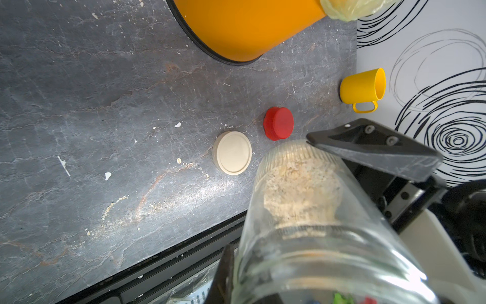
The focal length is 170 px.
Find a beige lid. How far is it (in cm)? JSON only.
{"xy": [231, 148], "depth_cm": 31.8}
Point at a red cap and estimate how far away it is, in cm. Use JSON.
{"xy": [279, 118], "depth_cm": 36.5}
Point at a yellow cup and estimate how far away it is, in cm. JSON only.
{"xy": [363, 87], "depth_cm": 47.8}
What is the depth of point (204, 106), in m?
0.300
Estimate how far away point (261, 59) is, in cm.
36.1
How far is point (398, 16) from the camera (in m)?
0.524
